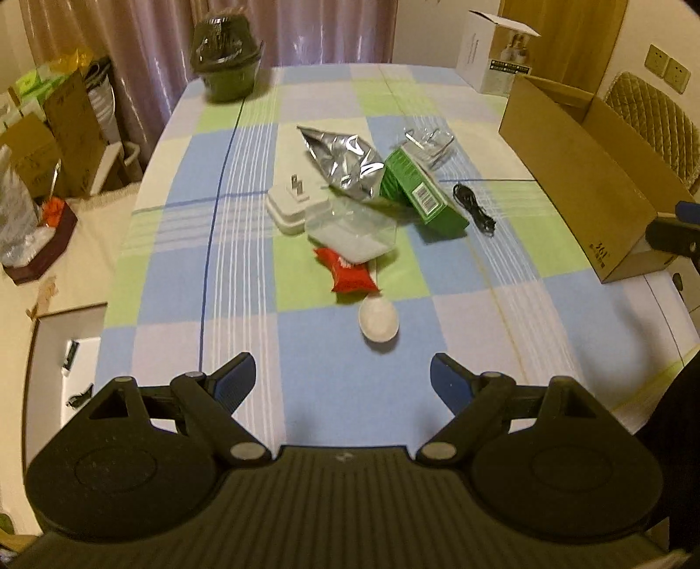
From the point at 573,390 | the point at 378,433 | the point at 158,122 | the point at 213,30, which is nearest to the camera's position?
the point at 573,390

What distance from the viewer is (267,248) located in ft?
1.131

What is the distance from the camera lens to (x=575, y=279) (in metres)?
0.333

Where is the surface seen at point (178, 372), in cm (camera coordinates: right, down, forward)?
(-15.0, 8.5, 26.0)

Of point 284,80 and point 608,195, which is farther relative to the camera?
point 284,80

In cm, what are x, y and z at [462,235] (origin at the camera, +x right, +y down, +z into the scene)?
(13.9, -5.0, 36.4)

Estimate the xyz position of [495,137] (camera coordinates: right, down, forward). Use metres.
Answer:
(0.272, -0.254, 0.503)

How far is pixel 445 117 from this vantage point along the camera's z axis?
0.527 metres

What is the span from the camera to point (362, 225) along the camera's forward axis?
333 mm

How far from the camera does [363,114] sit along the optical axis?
1.687 ft

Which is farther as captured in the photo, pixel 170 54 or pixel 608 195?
pixel 170 54

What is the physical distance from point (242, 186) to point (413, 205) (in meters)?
0.220

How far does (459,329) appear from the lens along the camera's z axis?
0.967 ft

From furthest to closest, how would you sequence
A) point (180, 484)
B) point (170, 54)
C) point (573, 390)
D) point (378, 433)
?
point (170, 54), point (378, 433), point (573, 390), point (180, 484)

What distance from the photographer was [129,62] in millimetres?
1045

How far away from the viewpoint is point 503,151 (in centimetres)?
48.0

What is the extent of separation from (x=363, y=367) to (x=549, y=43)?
1.014m

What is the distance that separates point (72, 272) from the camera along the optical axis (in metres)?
0.635

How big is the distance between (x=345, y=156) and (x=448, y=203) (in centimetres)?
14.3

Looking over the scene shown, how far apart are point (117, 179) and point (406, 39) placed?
4.546 ft

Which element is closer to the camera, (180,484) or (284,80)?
(180,484)

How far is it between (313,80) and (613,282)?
0.659 metres

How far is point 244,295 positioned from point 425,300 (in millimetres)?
177
